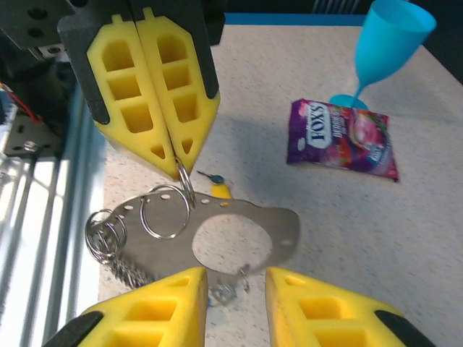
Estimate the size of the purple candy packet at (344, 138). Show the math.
Physical size ≈ 15.3 cm
Endpoints: (289, 130), (391, 146)
Size in pixels = sqrt((391 - 289)^2 + (146 - 130)^2) = 103 px
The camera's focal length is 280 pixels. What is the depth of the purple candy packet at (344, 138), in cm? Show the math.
Distance from the camera = focal length * physical size / size in pixels = 280 * 15.3 / 103 = 41.6 cm
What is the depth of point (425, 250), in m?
0.361
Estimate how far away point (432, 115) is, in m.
0.524
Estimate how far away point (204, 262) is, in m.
0.321
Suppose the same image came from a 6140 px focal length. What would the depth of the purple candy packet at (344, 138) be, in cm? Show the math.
Distance from the camera = focal length * physical size / size in pixels = 6140 * 15.3 / 103 = 912.1 cm
